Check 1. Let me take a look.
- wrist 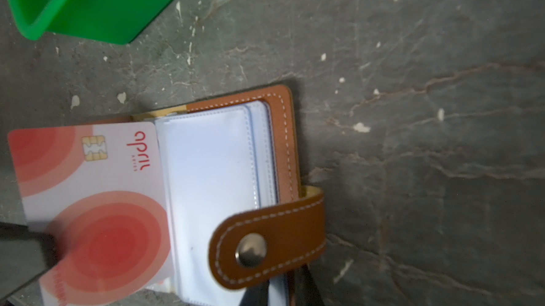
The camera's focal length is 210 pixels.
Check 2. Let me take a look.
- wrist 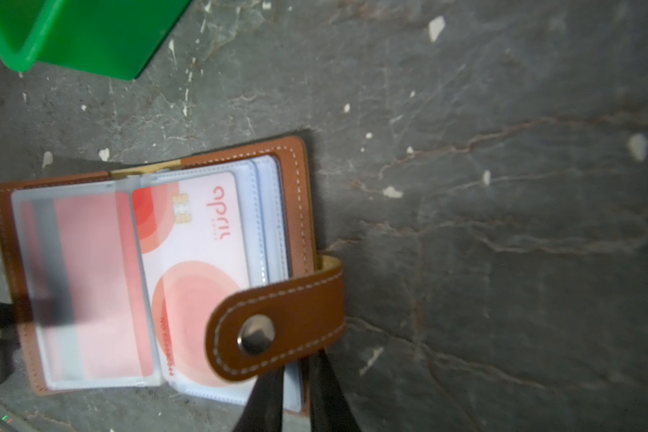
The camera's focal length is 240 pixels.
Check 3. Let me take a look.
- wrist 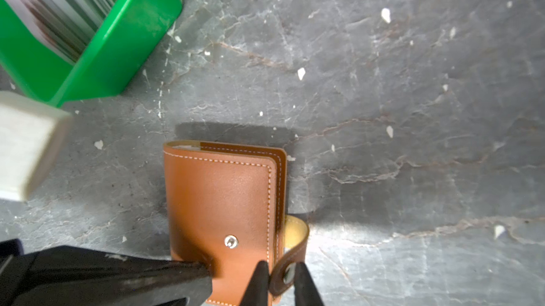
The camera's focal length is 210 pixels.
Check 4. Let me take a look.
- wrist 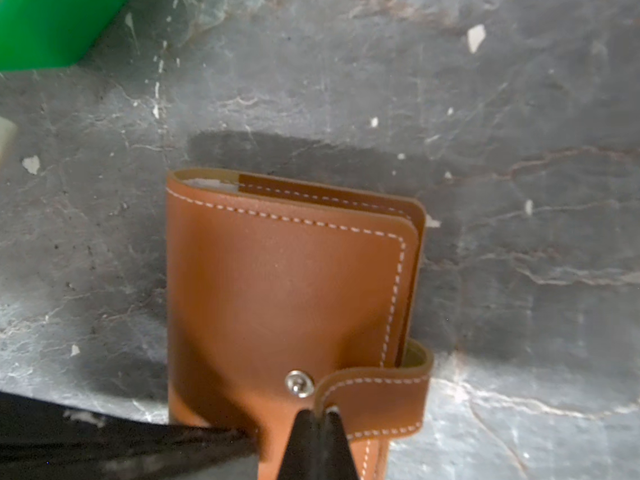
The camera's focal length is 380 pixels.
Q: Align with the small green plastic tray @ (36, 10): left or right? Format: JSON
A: {"result": "left"}
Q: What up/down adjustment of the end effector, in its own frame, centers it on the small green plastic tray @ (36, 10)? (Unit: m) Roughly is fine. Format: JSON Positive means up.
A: {"up_m": 0.09}
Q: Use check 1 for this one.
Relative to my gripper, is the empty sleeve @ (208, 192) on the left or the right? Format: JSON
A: {"result": "left"}
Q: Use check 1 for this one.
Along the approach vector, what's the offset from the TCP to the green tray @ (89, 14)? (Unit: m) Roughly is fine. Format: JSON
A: {"result_m": 0.05}
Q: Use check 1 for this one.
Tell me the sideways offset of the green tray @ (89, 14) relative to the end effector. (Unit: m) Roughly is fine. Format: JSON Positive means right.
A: {"right_m": -0.09}
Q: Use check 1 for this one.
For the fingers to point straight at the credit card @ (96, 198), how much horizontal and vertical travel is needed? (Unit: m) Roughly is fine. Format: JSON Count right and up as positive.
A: {"right_m": -0.09, "up_m": 0.02}
